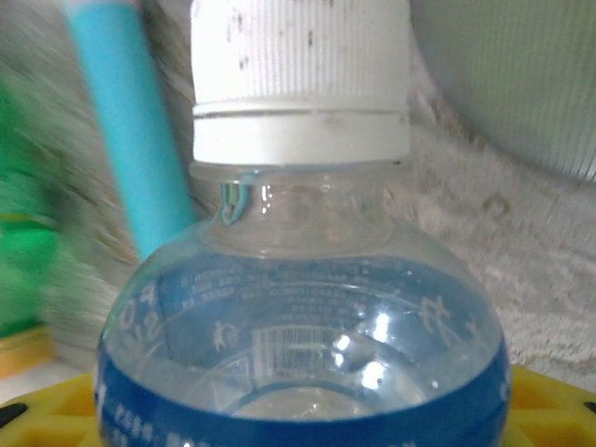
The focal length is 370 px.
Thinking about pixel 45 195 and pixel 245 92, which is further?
pixel 45 195

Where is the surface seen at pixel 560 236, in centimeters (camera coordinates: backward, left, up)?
(-19.5, -14.2, -0.7)

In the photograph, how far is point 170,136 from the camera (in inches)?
7.32

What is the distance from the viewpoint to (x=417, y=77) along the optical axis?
0.659 ft

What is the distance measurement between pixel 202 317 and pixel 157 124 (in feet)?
0.447

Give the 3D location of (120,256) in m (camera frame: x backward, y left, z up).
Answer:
(-0.206, 0.100, -0.019)

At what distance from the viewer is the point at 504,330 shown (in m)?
0.195

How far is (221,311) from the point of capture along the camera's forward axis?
0.074 meters

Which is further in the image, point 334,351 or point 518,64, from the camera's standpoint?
point 518,64

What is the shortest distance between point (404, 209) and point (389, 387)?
143 mm

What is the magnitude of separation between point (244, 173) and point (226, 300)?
0.088 ft

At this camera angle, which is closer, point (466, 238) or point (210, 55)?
point (210, 55)

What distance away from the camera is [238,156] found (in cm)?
7.7

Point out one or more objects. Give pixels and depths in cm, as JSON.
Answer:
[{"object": "blue label", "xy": [298, 308], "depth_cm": 7.4}]

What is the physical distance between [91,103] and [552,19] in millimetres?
221

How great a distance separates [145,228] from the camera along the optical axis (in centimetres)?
17.5

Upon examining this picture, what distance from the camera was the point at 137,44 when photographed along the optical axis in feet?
0.591

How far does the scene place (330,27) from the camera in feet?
0.235
